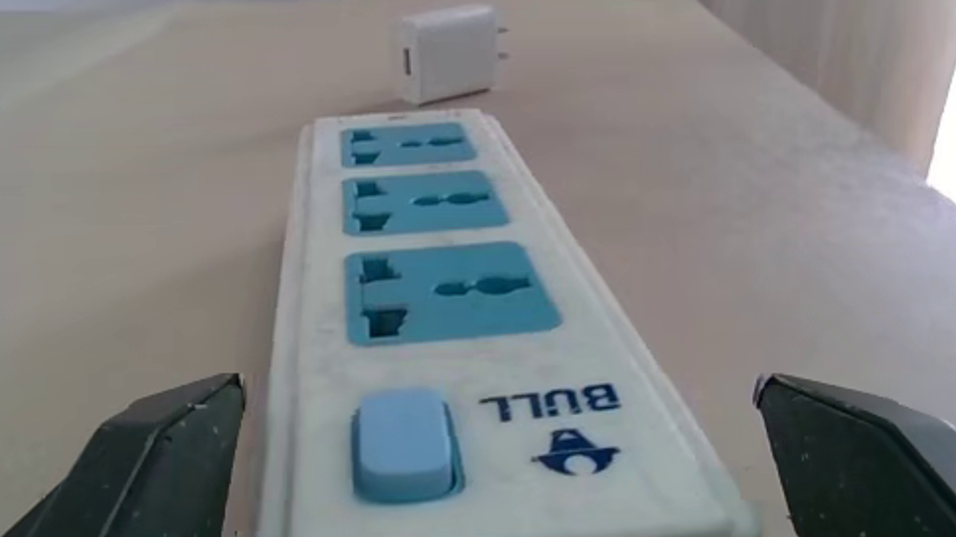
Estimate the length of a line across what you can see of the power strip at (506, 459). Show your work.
Real size ≈ 5.7 cm
Opposite edges: (266, 437), (728, 480)
Size in the image = sqrt((728 - 266)^2 + (480 - 437)^2) = 464 px
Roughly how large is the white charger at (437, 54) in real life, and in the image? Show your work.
Real size ≈ 5.0 cm
Opposite edges: (392, 64), (498, 43)
Size in the image = sqrt((498 - 392)^2 + (64 - 43)^2) = 108 px
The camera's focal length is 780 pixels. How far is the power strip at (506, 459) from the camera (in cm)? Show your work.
Distance = focal length * real size / size in the image = 780 * 5.7 / 464 = 9.6 cm
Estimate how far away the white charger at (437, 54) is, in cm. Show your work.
Distance = focal length * real size / size in the image = 780 * 5.0 / 108 = 36.1 cm
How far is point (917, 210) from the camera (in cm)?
23.9
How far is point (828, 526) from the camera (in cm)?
8.5
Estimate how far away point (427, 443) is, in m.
0.094
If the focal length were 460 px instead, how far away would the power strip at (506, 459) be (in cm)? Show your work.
Distance = focal length * real size / size in the image = 460 * 5.7 / 464 = 5.7 cm
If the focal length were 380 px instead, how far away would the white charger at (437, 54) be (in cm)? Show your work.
Distance = focal length * real size / size in the image = 380 * 5.0 / 108 = 17.6 cm
